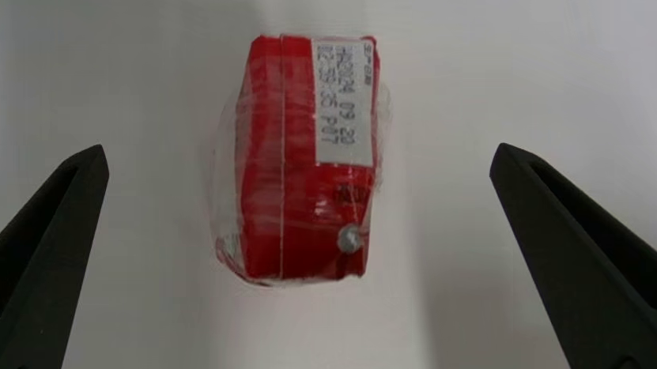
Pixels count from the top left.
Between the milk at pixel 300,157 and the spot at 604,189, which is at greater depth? Farther: the spot at 604,189
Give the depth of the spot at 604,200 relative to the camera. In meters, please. Looks like 0.211 m.
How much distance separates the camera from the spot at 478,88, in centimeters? It's about 20.8 cm away.
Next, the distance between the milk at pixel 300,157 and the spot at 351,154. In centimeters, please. That's roughly 0.9 cm.
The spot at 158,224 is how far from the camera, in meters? About 0.175 m from the camera.
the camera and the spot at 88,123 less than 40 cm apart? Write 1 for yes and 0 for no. 1
